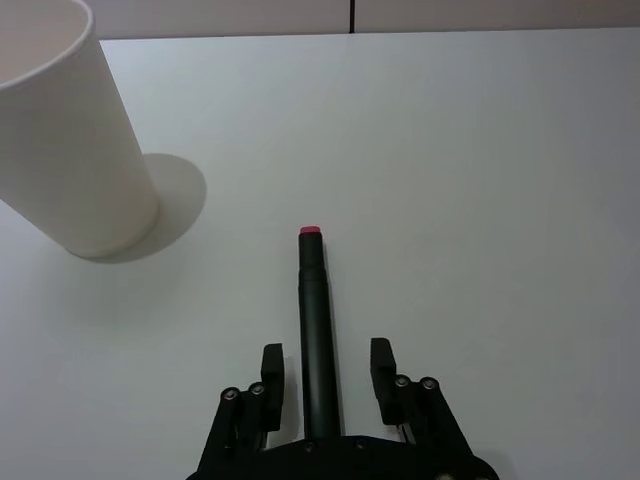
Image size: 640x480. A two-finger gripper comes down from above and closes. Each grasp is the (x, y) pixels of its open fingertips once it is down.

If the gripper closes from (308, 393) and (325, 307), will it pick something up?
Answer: No

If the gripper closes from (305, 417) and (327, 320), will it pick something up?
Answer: No

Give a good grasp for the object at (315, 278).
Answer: [[279, 324], [351, 319]]

